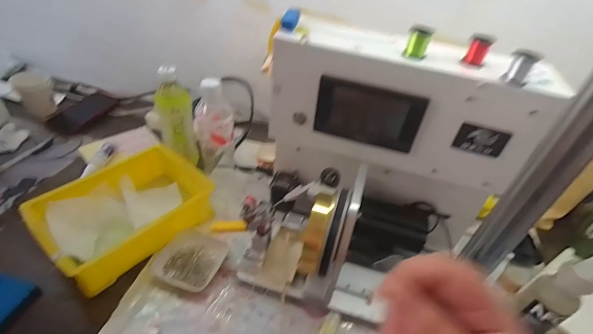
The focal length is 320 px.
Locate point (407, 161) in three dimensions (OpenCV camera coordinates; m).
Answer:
(0.154, -0.007, 0.437)

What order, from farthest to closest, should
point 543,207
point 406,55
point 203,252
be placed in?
point 203,252
point 406,55
point 543,207

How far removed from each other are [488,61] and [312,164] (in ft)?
0.961

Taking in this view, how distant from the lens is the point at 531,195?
1.057 feet

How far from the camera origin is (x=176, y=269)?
1.656 ft

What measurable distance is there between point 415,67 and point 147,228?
45.0cm

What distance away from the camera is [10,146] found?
0.687m

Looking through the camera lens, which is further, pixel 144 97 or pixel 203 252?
pixel 144 97

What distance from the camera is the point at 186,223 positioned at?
558 mm

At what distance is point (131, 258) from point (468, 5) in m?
0.718

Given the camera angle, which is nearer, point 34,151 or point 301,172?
point 301,172

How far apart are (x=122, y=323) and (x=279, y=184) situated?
0.302m

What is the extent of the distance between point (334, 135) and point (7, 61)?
3.210 ft

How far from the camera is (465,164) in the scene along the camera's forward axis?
41.8 cm

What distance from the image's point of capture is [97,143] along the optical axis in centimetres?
74.7

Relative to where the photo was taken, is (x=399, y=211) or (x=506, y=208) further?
(x=399, y=211)

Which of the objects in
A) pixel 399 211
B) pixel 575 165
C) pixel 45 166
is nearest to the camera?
pixel 575 165

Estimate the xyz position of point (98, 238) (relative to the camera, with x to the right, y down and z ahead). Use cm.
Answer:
(-37.0, 13.4, 60.9)

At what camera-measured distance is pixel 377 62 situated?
1.276 ft

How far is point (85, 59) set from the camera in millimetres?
1196

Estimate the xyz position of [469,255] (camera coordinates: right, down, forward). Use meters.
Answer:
(0.219, 0.111, 0.394)

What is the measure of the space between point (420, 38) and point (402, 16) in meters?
0.286

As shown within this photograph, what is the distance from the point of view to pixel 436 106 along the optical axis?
1.268ft
